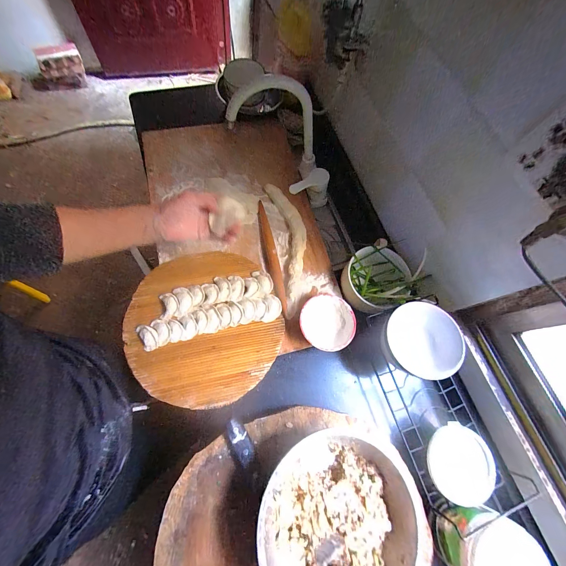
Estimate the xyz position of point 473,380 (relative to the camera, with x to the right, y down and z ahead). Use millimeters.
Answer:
(375, 191, 508)

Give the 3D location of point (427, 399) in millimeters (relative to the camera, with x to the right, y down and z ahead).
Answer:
(292, 237, 522)

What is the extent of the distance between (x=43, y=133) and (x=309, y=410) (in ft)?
6.642

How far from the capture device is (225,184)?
0.661 m

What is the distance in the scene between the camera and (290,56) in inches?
15.12

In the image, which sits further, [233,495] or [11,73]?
[11,73]

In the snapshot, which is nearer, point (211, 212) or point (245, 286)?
point (211, 212)

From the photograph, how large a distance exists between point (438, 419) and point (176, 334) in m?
0.548

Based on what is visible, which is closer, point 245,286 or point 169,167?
point 245,286

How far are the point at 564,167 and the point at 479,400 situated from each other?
42.1cm

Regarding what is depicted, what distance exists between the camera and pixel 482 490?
461 millimetres

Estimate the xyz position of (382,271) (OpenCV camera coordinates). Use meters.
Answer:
(0.243, -0.029, 0.628)

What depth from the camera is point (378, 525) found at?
0.382m

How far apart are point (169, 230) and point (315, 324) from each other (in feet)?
1.053

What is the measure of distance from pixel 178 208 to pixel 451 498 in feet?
2.246

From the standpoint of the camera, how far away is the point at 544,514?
432 mm

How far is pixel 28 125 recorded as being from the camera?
56.13 inches

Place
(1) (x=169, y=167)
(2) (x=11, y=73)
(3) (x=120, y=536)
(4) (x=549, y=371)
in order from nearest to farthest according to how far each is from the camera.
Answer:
1. (4) (x=549, y=371)
2. (1) (x=169, y=167)
3. (3) (x=120, y=536)
4. (2) (x=11, y=73)

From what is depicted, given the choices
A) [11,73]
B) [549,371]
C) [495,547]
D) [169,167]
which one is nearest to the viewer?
[495,547]

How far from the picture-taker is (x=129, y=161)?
1.582m

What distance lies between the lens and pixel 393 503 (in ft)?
1.352

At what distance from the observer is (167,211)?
1.262 feet

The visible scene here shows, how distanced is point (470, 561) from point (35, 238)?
775 millimetres
